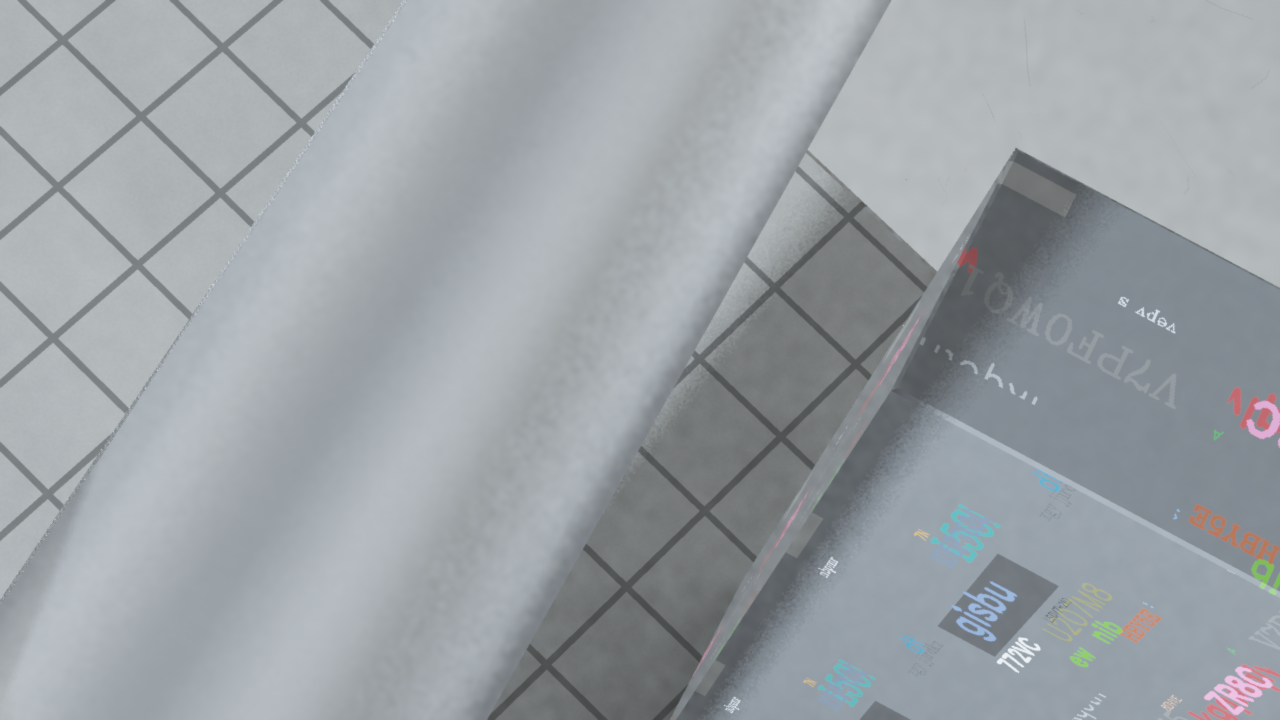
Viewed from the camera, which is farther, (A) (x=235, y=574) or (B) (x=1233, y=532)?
(B) (x=1233, y=532)

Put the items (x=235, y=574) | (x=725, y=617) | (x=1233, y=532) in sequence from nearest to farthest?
(x=235, y=574) → (x=1233, y=532) → (x=725, y=617)

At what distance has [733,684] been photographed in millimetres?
887

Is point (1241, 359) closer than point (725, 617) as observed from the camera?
Yes

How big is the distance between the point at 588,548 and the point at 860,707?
0.496 feet

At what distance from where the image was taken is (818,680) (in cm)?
85.7

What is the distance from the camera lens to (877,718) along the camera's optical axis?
860 millimetres

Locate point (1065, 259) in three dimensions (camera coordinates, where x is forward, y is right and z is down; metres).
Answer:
(0.718, 0.083, -0.020)

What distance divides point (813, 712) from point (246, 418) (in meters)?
0.48

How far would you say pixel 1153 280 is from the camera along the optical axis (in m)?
0.72

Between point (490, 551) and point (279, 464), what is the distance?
0.03m

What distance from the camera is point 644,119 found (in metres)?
0.44

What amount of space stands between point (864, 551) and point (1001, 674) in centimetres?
4.8

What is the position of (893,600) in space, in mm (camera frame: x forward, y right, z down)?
(793, 54, 52)

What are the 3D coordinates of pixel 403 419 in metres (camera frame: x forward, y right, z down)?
(0.411, -0.026, 0.007)

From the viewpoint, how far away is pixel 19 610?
400 millimetres

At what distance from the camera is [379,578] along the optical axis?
0.40 metres

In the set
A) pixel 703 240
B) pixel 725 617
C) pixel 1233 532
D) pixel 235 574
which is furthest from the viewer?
pixel 725 617

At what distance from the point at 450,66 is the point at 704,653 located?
0.56 meters

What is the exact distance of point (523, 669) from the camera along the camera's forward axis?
3.209ft

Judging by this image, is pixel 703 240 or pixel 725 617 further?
pixel 725 617

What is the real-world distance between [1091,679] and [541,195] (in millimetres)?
375

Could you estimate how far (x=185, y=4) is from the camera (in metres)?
1.03
